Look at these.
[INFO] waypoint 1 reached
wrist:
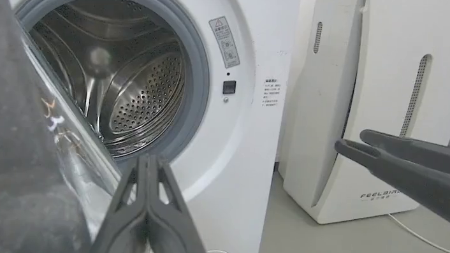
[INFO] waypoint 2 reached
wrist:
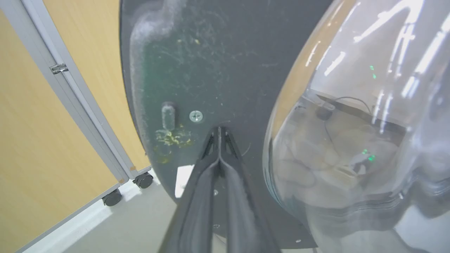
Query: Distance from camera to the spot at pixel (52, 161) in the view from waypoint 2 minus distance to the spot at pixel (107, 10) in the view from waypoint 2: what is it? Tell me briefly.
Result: Just about 4.0 inches.
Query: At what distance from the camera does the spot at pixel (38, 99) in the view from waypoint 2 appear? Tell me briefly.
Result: Around 13.9 inches.
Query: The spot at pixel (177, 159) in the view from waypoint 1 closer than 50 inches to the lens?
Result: yes
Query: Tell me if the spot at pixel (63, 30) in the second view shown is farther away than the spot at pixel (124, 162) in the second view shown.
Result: no
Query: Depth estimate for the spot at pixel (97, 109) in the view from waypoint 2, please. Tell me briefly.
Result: Roughly 16.3 inches from the viewpoint.
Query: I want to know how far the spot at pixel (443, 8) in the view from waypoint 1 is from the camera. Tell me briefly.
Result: Maybe 31.4 inches.
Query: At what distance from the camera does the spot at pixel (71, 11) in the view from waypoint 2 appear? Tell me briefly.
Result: Around 12.0 inches.
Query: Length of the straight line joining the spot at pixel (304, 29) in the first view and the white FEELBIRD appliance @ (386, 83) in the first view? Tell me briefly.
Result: Somewhere around 13.5 inches.
